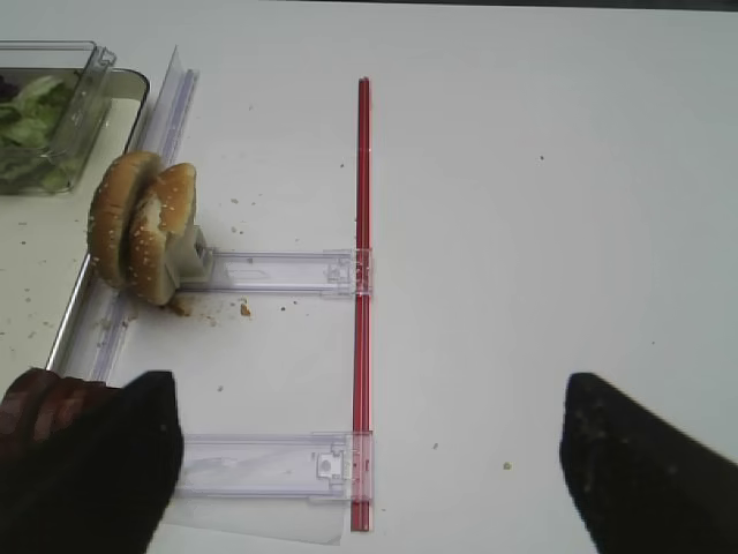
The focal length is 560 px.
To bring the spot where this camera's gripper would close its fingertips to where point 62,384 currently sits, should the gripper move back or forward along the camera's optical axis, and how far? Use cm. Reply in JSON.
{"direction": "forward", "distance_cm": 16.7}

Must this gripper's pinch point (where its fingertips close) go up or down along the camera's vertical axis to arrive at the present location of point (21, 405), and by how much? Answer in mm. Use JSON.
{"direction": "down", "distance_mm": 36}

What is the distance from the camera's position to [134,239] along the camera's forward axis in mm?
328

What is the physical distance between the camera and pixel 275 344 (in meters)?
0.374

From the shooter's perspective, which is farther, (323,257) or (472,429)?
(323,257)

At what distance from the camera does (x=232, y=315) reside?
38.6 cm

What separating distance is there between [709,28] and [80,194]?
2.142 feet

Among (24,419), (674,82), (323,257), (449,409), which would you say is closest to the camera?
(24,419)

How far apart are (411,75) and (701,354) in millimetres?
349

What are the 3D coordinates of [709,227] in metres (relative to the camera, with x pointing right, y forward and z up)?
(0.265, 0.447, 0.025)

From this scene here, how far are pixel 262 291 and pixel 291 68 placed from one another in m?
0.259

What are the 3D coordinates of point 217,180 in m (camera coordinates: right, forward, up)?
(-0.126, 0.460, 0.064)

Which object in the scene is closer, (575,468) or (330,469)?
(575,468)

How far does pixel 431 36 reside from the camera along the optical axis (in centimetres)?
59.1

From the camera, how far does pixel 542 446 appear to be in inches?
13.39

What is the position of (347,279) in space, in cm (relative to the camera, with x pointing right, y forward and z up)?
(-1.8, 40.6, -1.5)

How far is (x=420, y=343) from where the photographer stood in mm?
378

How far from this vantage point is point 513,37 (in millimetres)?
595

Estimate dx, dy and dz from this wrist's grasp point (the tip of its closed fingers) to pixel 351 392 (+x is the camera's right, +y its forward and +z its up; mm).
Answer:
(-13, 236, -51)

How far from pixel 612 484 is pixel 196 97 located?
1.659ft

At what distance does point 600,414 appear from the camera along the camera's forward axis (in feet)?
0.333

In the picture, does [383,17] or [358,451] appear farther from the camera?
[383,17]

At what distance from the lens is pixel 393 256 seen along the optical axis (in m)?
0.421

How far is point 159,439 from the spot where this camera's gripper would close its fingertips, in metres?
0.042

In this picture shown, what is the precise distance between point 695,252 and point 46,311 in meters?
0.470

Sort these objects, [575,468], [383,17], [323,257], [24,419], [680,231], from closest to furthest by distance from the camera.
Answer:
[575,468]
[24,419]
[323,257]
[680,231]
[383,17]

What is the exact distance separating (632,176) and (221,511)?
1.322 ft
